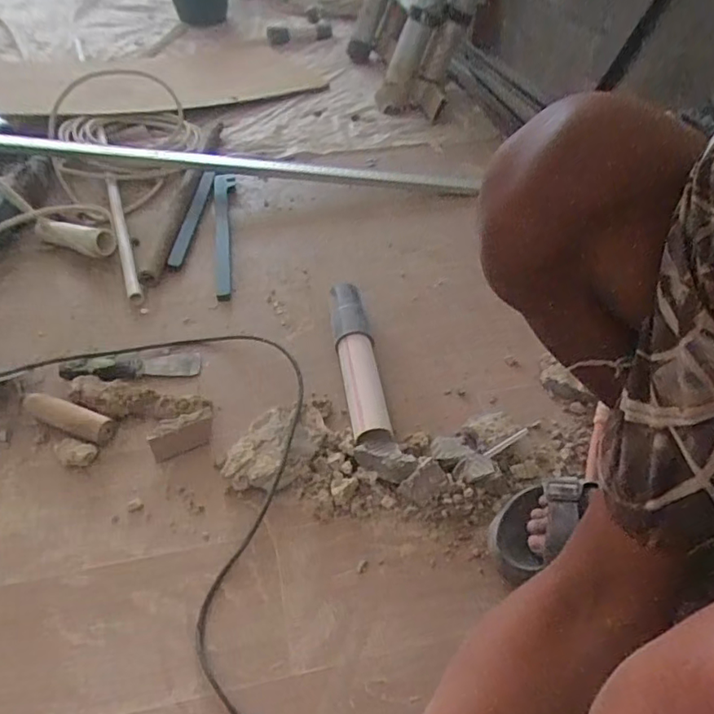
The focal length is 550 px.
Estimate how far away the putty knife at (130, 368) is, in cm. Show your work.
Edges: (59, 369), (201, 364)
Physical size parallel to the image plane ≈ 20.0 cm
Size in pixels = √((201 - 59)² + (369 - 364)²) = 142 px
Depth = focal length × physical size / size in pixels = 550 × 20.0 / 142 = 77.5 cm
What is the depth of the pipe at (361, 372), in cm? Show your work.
Edges: (340, 283), (375, 443)
Physical size parallel to the image plane ≈ 22.9 cm
Size in pixels = √((375 - 340)² + (443 - 283)²) = 164 px
Depth = focal length × physical size / size in pixels = 550 × 22.9 / 164 = 76.8 cm
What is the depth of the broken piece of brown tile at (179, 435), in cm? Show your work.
Edges: (148, 444), (213, 418)
Physical size parallel to the image plane ≈ 8.7 cm
Size in pixels = √((213 - 148)² + (444 - 418)²) = 70 px
Depth = focal length × physical size / size in pixels = 550 × 8.7 / 70 = 68.4 cm
